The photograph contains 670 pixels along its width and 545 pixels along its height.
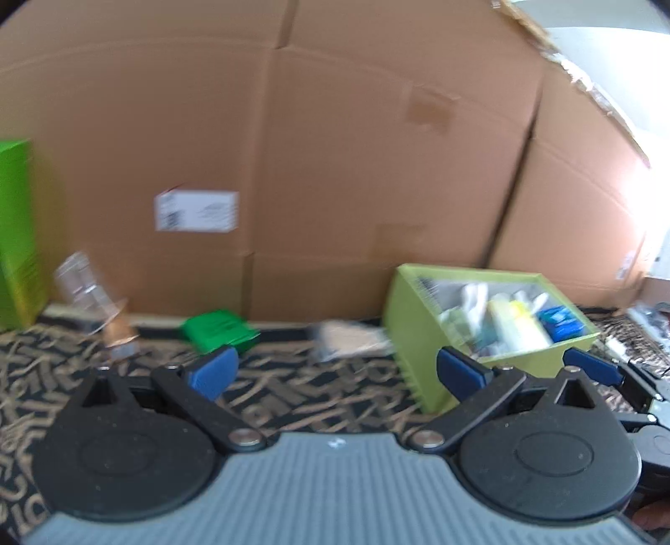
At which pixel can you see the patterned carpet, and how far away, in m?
(293,394), 0.283 m

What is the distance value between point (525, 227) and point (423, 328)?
0.258m

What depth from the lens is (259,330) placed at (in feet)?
1.177

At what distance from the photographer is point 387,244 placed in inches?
14.63

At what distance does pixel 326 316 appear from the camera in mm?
400

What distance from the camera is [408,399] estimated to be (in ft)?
1.004

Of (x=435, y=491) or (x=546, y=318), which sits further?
(x=546, y=318)

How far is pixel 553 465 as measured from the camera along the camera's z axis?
0.043m

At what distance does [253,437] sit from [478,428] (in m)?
0.052

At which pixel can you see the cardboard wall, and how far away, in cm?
(335,168), 30.7 cm

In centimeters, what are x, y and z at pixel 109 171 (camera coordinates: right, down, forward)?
(-22.9, -10.2, 24.1)

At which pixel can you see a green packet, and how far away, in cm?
(220, 329), 31.6 cm

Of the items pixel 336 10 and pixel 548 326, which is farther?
pixel 548 326

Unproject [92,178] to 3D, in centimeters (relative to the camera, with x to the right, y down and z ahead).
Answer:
(-25.1, -9.7, 23.7)

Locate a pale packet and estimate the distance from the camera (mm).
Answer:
(352,338), 369 mm

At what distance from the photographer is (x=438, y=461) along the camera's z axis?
5.4 cm

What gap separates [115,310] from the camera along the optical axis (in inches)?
10.82

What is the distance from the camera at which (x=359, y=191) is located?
0.328 metres

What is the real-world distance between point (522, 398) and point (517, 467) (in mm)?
36

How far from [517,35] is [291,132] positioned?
32.9 centimetres

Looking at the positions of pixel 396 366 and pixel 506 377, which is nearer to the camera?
pixel 506 377
